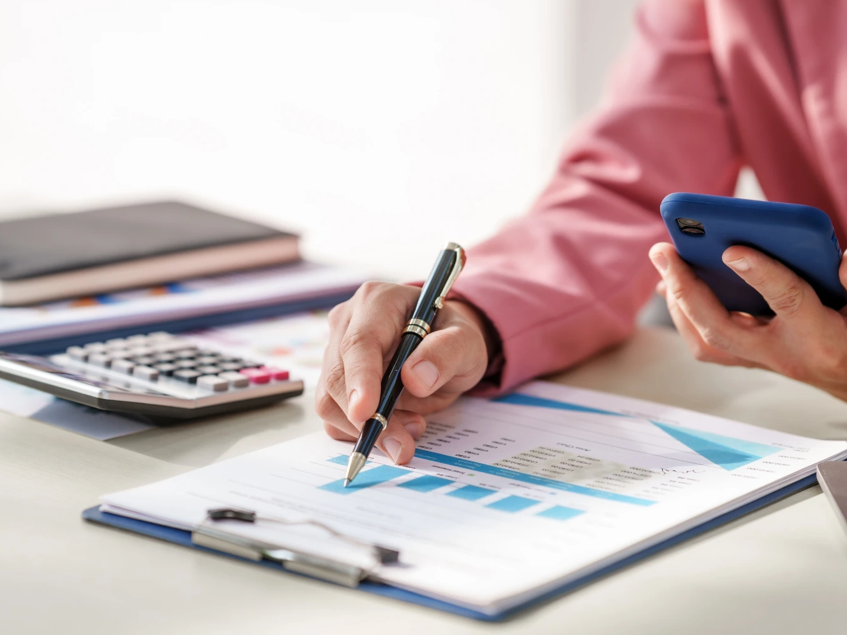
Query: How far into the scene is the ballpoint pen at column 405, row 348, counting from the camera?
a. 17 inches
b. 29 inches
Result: b
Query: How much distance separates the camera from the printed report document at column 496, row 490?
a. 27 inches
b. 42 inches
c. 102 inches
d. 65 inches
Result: a
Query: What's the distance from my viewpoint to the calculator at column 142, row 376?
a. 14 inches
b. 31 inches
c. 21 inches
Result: b
